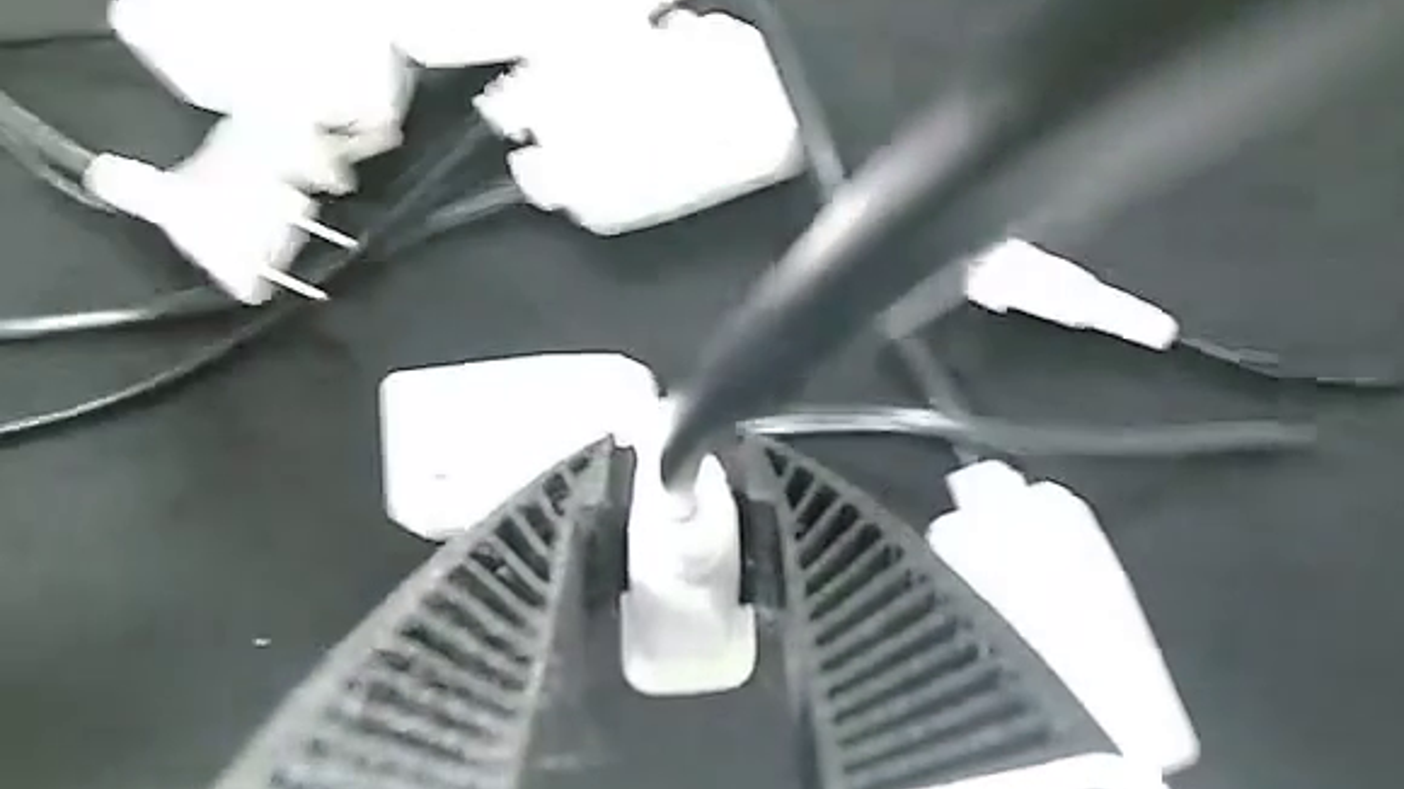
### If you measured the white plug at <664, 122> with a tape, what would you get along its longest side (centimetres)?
6.2

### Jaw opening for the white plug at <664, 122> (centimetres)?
4.2

